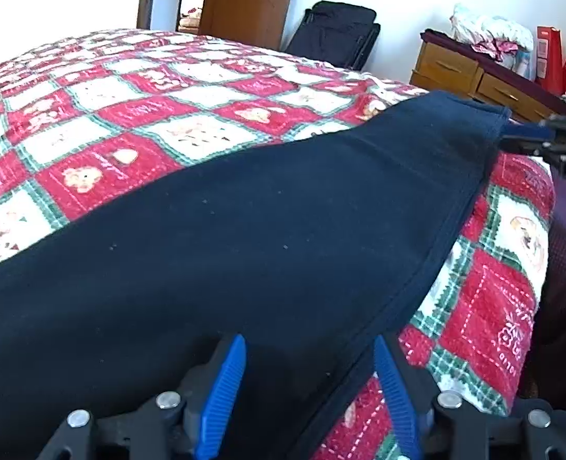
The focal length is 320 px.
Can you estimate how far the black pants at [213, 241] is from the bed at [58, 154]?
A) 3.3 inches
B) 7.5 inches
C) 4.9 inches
B) 7.5 inches
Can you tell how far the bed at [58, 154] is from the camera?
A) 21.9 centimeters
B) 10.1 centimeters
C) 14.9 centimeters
A) 21.9 centimeters
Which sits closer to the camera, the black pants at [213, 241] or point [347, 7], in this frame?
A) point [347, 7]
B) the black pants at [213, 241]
B) the black pants at [213, 241]
